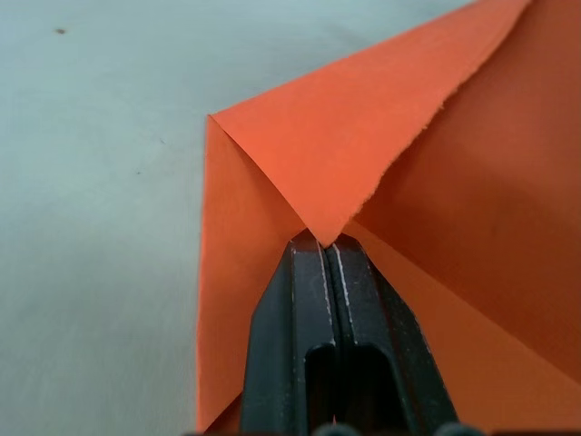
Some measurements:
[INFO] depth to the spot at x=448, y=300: 4.0 in.
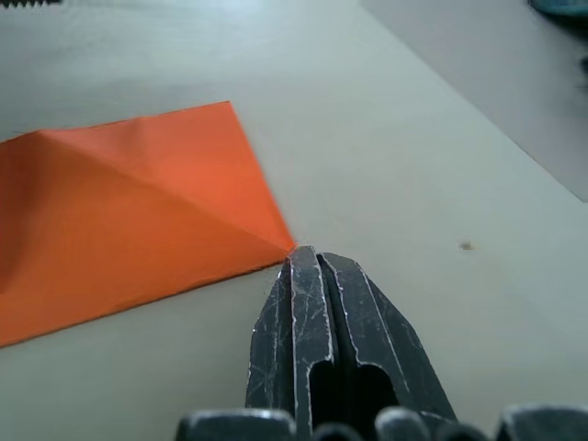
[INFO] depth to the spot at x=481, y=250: 4.5 in.
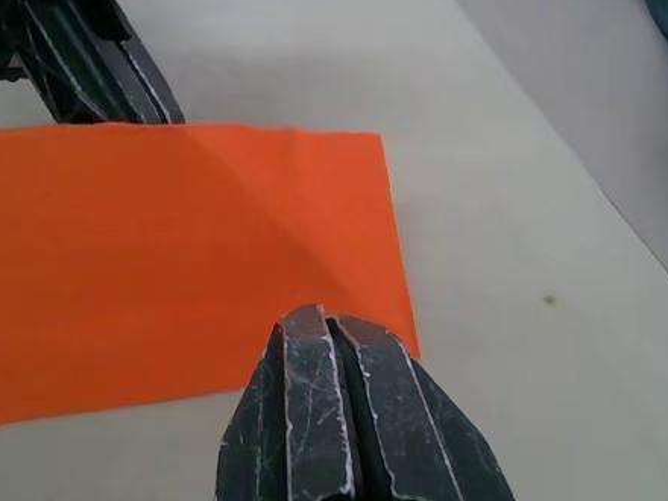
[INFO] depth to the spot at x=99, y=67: 6.2 in.
